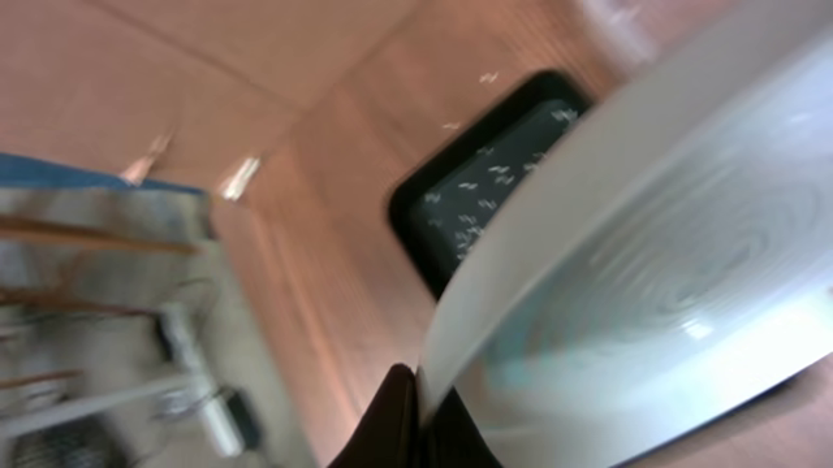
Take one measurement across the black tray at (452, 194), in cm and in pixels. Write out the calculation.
Real size ≈ 19.9 cm
Opposite edges: (409, 253), (552, 71)
Size in pixels = sqrt((552 - 409)^2 + (253 - 71)^2) = 231 px
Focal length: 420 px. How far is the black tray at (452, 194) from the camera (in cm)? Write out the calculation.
Distance from the camera = focal length * real size / size in pixels = 420 * 19.9 / 231 = 36.2 cm
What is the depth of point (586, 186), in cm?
5.9
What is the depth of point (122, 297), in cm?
185.4
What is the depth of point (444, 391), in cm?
7.4
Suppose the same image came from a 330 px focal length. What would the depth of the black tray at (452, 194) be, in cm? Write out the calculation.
Distance from the camera = focal length * real size / size in pixels = 330 * 19.9 / 231 = 28.4 cm
